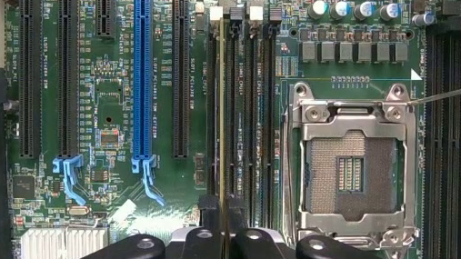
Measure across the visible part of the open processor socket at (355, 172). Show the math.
True size ≈ 7.4 cm
Edges: (284, 172), (414, 172)
Size in pixels = 414 - 284 = 130 px
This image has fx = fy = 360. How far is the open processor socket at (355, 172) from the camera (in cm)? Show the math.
Distance from the camera = focal length · true size / size in pixels = 360 · 7.4 / 130 = 20.5 cm
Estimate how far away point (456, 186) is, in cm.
20.2
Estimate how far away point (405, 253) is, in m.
0.203
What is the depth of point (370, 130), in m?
0.197
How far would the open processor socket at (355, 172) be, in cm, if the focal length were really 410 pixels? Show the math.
Distance from the camera = focal length · true size / size in pixels = 410 · 7.4 / 130 = 23.3 cm
